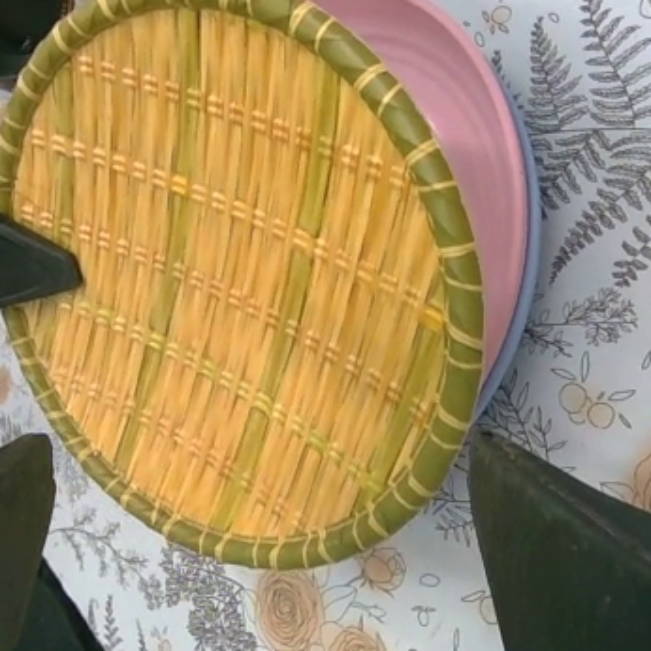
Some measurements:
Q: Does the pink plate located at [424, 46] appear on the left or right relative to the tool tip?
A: Right.
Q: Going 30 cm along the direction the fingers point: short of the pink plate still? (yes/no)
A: No.
